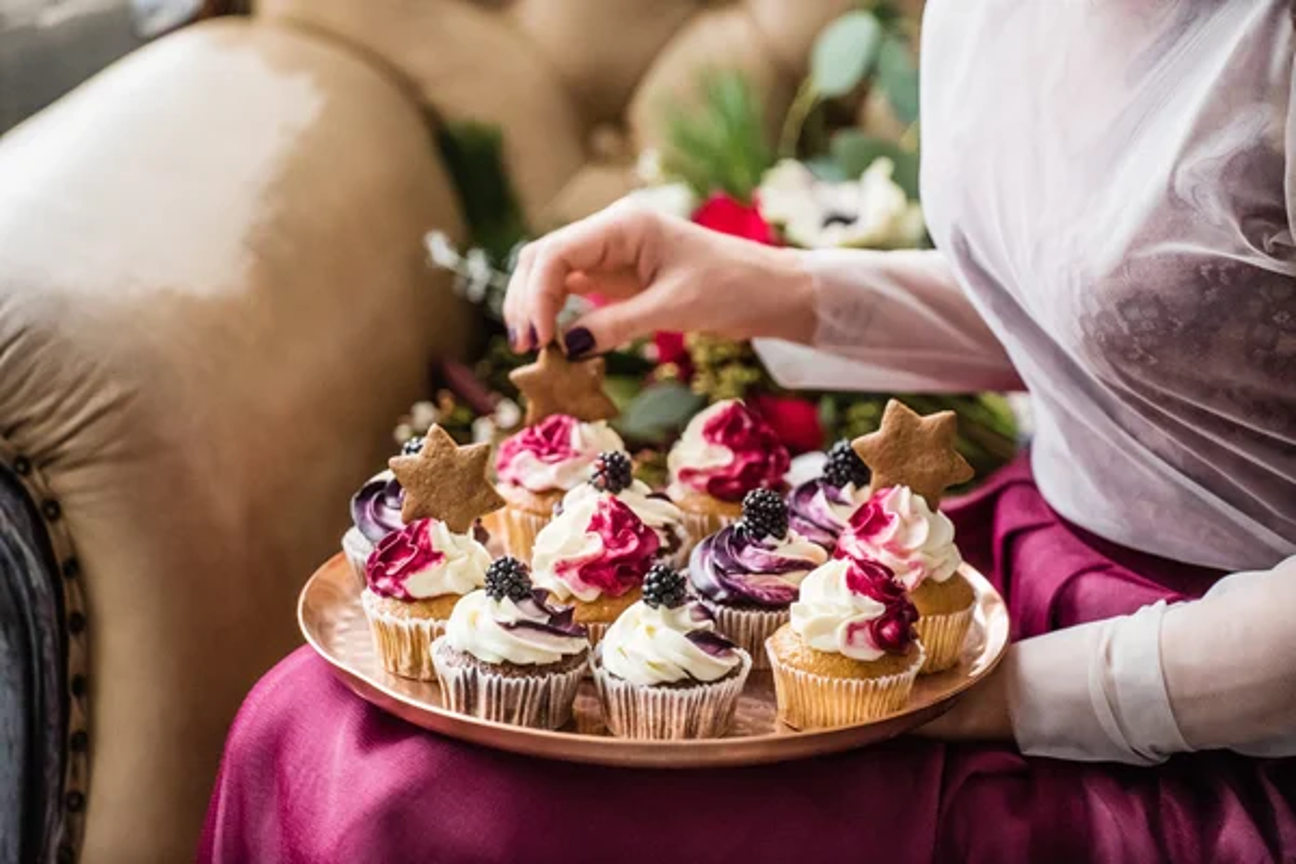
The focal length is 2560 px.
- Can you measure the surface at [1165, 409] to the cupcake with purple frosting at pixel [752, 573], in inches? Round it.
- 8 in
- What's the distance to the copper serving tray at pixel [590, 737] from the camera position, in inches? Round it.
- 43 in
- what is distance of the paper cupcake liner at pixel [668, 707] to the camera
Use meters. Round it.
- 1.12 m
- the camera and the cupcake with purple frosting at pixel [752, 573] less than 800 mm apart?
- No
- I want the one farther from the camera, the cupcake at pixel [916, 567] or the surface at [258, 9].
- The surface at [258, 9]
